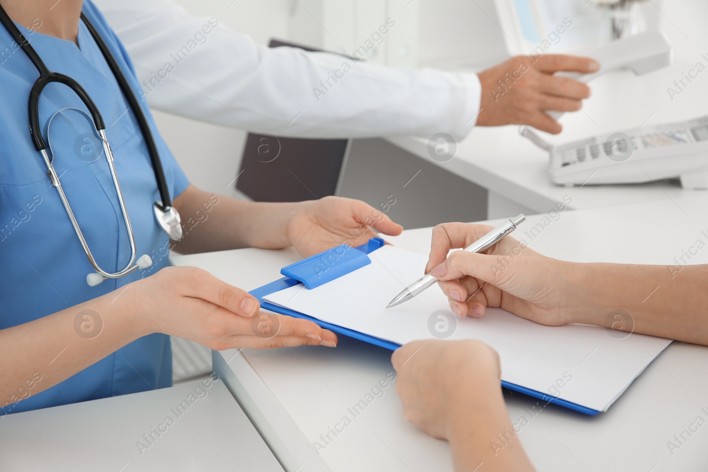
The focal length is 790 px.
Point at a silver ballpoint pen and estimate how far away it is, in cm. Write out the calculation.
Location: (469, 248)
Edge pixels: (386, 306), (523, 216)
Size in the image = √((523 − 386)² + (306 − 216)²) = 164 px
Actual size ≈ 12.8 cm
Depth = focal length × actual size ÷ size in the image = 790 × 12.8 ÷ 164 = 61.7 cm
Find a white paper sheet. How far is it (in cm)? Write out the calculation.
Location: (496, 328)
Edge pixels: (267, 297), (638, 373)
Size in the image = √((638 − 267)² + (373 − 297)²) = 379 px
Actual size ≈ 27.3 cm
Depth = focal length × actual size ÷ size in the image = 790 × 27.3 ÷ 379 = 56.9 cm
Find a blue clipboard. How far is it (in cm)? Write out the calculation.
Location: (343, 266)
Edge pixels: (286, 266), (598, 413)
Size in the image = √((598 − 286)² + (413 − 266)²) = 345 px
Actual size ≈ 27.5 cm
Depth = focal length × actual size ÷ size in the image = 790 × 27.5 ÷ 345 = 63.0 cm
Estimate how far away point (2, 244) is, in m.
0.643
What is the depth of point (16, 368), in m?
0.590
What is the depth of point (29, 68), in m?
0.669
